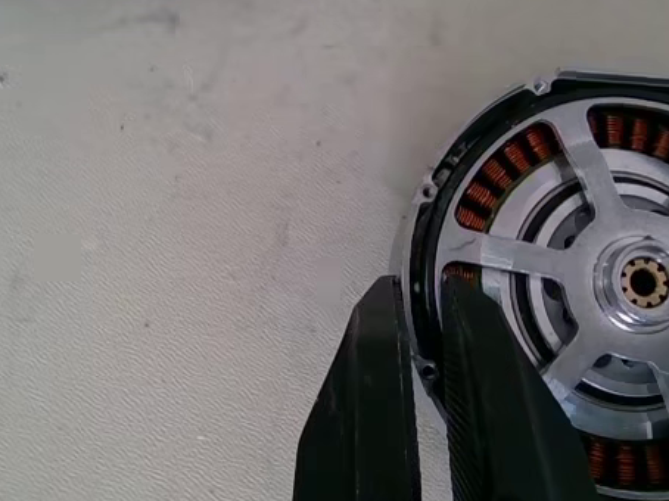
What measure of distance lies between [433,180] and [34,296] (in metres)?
0.10

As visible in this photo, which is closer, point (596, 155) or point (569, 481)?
point (569, 481)

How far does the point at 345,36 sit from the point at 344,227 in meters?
0.06

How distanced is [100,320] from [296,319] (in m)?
0.05

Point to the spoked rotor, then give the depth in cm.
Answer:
[644,285], 10.0 cm

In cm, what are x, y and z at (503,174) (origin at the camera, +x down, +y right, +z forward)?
(-1.4, 3.2, 10.8)

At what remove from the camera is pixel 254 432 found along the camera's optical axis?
0.458 feet

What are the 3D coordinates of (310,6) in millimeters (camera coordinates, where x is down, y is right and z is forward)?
(-70, -7, 163)

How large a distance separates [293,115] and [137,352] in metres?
0.07

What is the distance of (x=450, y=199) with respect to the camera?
0.350 ft

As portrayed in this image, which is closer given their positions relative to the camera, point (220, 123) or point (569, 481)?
point (569, 481)

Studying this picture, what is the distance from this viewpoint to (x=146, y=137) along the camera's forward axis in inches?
6.13

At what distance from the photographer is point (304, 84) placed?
0.16m

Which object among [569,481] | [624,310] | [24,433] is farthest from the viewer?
[24,433]

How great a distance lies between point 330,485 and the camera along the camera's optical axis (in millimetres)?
63

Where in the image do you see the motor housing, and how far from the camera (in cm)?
[512,173], 10.9 cm

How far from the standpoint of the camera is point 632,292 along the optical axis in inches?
3.88

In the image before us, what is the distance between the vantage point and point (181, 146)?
15.5 centimetres

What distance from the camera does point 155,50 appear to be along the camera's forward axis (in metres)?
0.16
